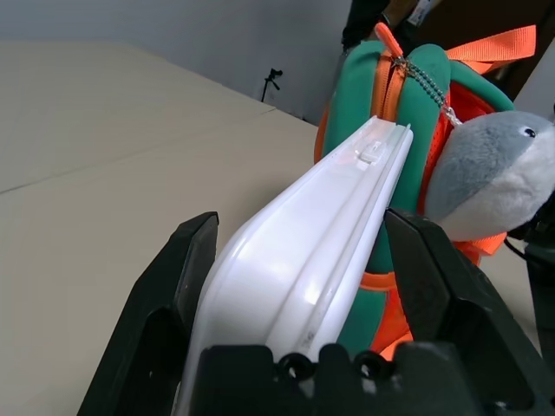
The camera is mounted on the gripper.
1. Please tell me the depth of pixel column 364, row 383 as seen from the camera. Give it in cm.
5.8 centimeters
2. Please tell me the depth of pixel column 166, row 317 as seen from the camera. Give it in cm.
7.7 centimeters
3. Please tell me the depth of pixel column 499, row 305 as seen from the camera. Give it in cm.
7.6 centimeters
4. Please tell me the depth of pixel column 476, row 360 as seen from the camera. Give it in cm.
7.4 centimeters
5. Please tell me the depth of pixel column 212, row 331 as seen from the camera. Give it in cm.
8.1 centimeters
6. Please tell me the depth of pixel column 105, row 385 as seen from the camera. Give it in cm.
6.1 centimeters
